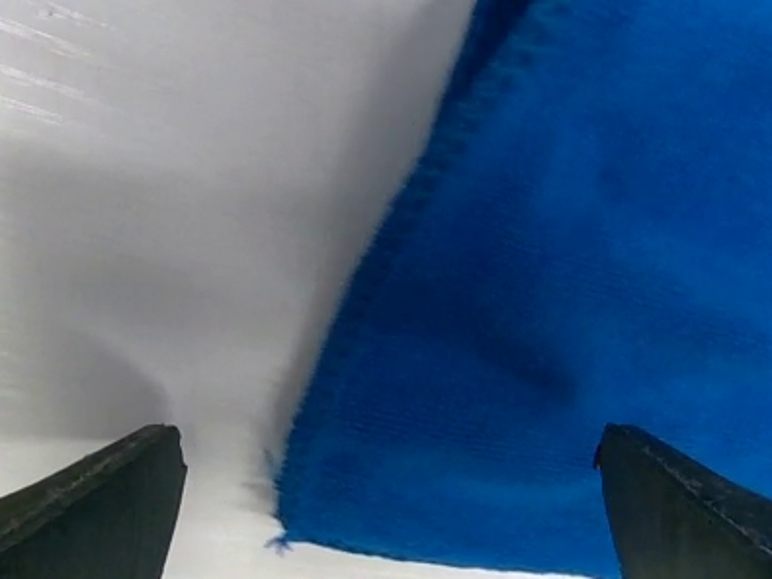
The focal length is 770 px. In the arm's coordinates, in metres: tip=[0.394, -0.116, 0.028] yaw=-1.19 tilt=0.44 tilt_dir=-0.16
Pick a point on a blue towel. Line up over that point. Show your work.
Blue towel: pixel (690, 216)
Spot straight below the gripper: (379, 409)
Offset right in the picture ~ 0.063 m
Offset up in the picture ~ 0.037 m
Picture right, in the arm's axes = (cos(yaw), sin(yaw)) = (cos(-1.19), sin(-1.19)) = (0.372, -0.928)
Picture up, in the arm's axes = (-sin(yaw), cos(yaw)) = (0.928, 0.372)
Move = offset right * picture right + offset up * picture up = 0.063 * (0.372, -0.928) + 0.037 * (0.928, 0.372) = (0.058, -0.045) m
Target = tip + move = (0.394, -0.116) + (0.058, -0.045) = (0.452, -0.161) m
Distance to move = sqrt(0.058**2 + (-0.045)**2) = 0.073 m
Lined up already (within 0.02 m)? 0.073 >= 0.02, so no
